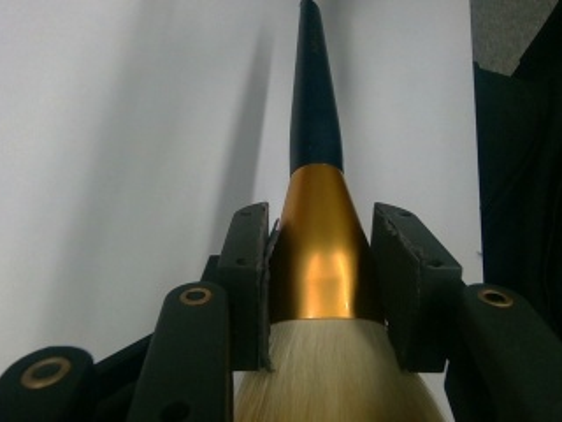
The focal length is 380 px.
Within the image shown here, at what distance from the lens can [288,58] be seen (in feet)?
0.745

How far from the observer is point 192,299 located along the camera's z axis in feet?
0.204

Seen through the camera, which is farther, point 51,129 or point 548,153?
point 548,153

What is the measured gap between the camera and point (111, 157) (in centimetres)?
20.8

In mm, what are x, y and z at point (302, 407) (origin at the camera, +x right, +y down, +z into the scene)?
(4, 31, 61)

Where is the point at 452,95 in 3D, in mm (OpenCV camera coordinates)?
(104, -69, 227)

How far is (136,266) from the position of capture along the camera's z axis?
19.5cm

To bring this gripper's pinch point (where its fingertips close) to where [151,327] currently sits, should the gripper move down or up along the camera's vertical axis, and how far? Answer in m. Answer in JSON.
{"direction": "down", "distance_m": 0.050}

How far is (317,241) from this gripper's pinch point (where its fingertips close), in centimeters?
3.0

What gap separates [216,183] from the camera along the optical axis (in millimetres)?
207

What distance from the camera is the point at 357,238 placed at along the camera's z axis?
0.284 ft

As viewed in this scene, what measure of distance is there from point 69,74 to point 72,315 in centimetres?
13.3

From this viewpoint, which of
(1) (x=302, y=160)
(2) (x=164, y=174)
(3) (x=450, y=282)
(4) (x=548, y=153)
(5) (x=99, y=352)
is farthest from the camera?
(4) (x=548, y=153)

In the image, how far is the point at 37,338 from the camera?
18.5cm

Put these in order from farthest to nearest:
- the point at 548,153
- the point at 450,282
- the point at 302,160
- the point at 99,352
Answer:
1. the point at 548,153
2. the point at 99,352
3. the point at 302,160
4. the point at 450,282

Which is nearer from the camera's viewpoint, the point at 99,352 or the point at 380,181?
the point at 99,352

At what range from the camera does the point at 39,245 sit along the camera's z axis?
0.641 feet

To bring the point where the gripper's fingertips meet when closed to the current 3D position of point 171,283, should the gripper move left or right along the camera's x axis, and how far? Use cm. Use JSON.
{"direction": "left", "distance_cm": 6.7}

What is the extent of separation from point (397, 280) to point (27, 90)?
23.2cm

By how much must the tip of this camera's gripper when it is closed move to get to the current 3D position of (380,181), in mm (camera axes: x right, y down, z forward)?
(44, -24, 99)

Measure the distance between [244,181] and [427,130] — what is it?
0.111m

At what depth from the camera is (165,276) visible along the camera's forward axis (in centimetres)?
19.5

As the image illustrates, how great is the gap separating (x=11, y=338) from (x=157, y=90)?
0.147 meters

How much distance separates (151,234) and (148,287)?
0.027m

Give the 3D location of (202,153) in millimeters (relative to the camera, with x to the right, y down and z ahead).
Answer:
(-43, -31, 211)

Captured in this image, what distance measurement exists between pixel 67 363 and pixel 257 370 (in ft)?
0.100
